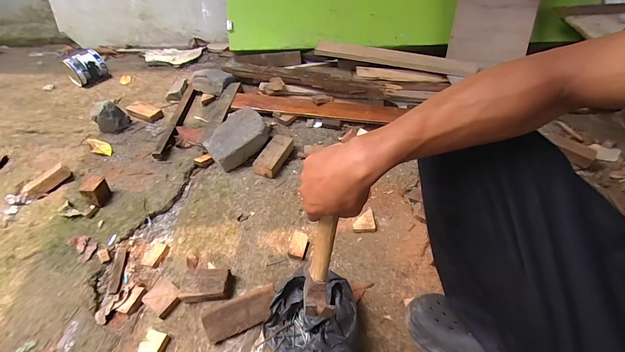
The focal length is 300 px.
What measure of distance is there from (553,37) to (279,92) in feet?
4.147

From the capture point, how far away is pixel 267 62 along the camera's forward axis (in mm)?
1271

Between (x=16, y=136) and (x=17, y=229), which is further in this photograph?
(x=16, y=136)

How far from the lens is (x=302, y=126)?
40.87 inches

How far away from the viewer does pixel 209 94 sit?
1.162 m

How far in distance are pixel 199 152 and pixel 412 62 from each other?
2.808 ft

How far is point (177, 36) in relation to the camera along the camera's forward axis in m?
1.418

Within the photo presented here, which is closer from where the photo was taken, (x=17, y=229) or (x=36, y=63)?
(x=17, y=229)

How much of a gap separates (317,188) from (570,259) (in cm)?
30.7

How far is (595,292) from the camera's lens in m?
0.331

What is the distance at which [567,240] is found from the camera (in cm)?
35.0

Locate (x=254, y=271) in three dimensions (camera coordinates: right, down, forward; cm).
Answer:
(-13.3, 21.7, 67.6)

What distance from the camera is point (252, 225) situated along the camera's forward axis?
0.762 metres

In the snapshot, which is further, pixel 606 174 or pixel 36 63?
pixel 36 63

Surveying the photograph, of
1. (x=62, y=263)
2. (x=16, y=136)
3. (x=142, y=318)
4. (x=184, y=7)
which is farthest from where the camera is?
(x=184, y=7)

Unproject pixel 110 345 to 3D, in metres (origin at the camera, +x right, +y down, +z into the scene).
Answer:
(-0.400, 0.336, 0.587)

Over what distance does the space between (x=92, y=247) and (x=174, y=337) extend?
34.4cm

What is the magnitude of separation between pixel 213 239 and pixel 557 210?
0.667 meters

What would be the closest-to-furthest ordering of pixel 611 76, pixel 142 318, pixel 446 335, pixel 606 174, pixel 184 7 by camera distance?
pixel 611 76, pixel 446 335, pixel 142 318, pixel 606 174, pixel 184 7

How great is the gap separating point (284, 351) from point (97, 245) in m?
0.542

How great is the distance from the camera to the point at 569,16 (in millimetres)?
1220

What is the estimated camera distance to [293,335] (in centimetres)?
57.5

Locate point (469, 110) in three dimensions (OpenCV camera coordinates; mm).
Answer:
(162, -67, 304)
